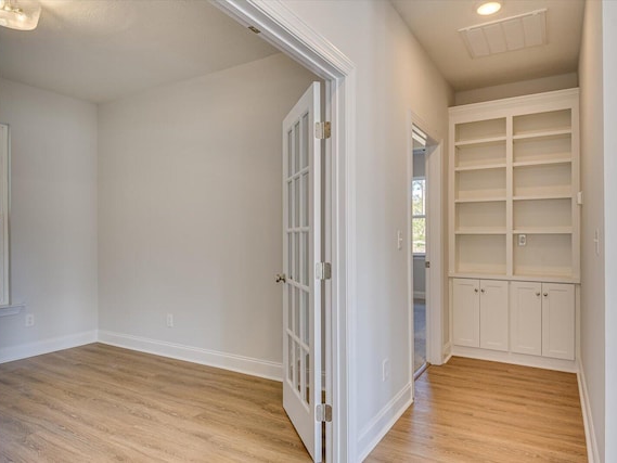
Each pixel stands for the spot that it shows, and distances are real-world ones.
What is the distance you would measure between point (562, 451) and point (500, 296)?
1776 mm

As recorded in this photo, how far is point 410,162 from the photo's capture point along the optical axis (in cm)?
308

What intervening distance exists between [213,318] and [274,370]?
787mm

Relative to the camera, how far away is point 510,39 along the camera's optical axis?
3.19 metres

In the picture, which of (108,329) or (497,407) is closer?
(497,407)

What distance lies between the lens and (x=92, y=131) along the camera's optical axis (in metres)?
4.71

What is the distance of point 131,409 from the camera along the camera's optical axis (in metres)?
2.89

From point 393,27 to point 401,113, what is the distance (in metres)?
0.56

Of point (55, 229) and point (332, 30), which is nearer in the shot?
point (332, 30)

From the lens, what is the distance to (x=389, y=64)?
8.85 ft

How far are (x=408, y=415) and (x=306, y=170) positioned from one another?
1780 mm

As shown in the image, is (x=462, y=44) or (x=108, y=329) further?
(x=108, y=329)

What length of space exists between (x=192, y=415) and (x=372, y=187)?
6.30 feet

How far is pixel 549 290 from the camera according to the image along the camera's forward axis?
3668 millimetres

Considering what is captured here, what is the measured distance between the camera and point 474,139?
4.19m

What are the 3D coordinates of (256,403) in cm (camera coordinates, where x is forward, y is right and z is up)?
(295, -37, -123)

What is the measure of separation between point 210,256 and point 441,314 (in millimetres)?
2214

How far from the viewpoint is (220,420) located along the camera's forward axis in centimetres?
271

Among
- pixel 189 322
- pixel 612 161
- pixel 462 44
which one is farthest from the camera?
pixel 189 322

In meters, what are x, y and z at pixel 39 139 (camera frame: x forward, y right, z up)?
(4.26, -2.74, 0.94)

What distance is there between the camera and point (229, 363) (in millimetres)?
3675

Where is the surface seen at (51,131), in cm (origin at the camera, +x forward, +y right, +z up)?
(436, -268, 104)

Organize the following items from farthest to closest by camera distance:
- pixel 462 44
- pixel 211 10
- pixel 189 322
1. pixel 189 322
2. pixel 462 44
3. pixel 211 10
